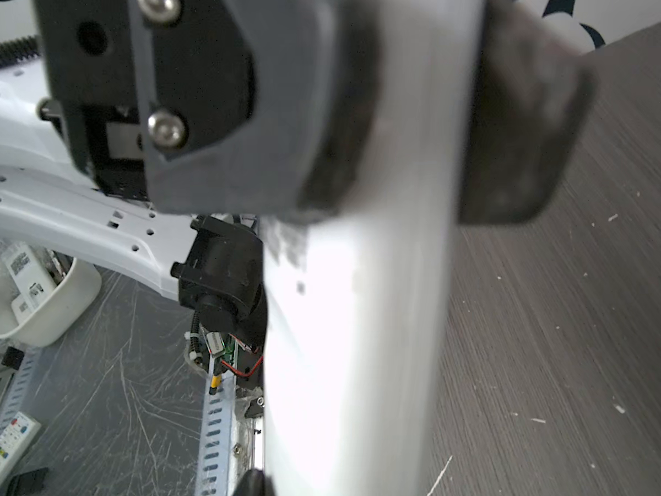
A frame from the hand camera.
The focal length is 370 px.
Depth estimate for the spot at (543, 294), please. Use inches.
13.8 in

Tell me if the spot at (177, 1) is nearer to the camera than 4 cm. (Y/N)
N

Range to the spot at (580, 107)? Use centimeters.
3.6 cm

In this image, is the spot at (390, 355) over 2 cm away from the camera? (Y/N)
Y

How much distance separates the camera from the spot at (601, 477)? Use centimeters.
26.1 cm

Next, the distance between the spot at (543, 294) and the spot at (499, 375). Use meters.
0.087 m

